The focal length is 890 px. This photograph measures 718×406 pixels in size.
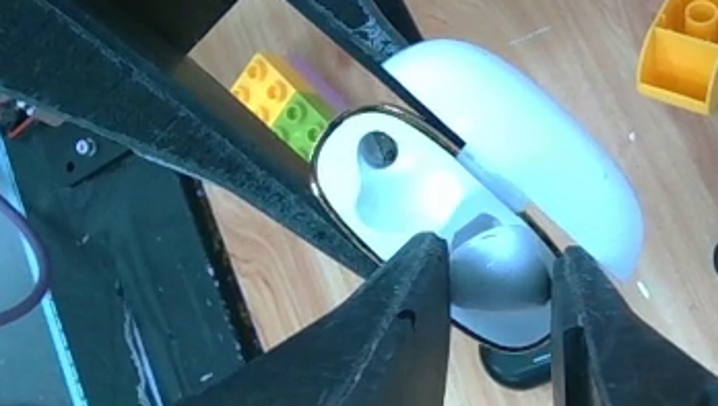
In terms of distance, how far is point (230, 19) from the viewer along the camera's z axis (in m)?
0.516

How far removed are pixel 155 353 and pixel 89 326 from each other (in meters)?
0.051

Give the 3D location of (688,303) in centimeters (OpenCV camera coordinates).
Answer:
(14.8, 4.6, 38.3)

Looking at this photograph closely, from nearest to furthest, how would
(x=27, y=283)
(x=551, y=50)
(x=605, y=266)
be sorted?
(x=605, y=266), (x=551, y=50), (x=27, y=283)

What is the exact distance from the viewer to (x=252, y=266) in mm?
513

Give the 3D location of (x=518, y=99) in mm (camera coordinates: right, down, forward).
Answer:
(25, -16, 135)

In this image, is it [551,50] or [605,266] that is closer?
[605,266]

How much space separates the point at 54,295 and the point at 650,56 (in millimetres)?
401

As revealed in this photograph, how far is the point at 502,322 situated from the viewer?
6.09 inches

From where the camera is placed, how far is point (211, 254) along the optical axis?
528 millimetres

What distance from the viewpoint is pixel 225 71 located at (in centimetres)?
51.8

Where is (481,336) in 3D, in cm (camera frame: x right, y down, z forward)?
(2.2, 2.4, 15.8)

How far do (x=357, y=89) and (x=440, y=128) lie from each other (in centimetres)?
32.9

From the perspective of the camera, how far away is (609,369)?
8.6 centimetres

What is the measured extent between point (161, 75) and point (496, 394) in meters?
0.322

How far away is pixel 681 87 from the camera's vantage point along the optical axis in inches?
13.55

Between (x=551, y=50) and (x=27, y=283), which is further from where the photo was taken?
(x=27, y=283)

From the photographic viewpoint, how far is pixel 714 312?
0.377 m

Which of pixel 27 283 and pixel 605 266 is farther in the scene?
pixel 27 283

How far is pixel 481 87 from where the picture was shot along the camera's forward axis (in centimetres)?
13.6

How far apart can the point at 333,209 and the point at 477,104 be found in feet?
0.101

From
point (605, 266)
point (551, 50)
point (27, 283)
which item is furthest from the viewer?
point (27, 283)
